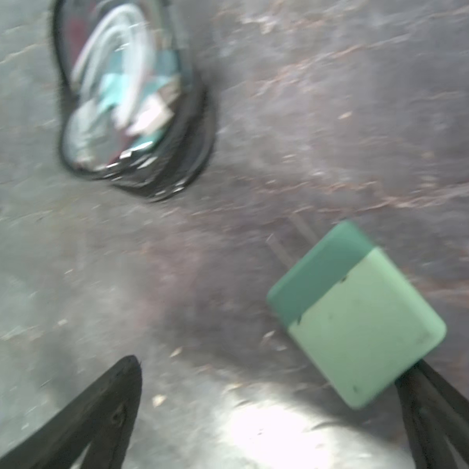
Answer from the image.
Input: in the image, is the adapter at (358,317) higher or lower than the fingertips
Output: higher
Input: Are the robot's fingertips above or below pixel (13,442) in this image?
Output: above
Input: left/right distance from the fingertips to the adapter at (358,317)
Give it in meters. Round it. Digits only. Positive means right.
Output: +0.03
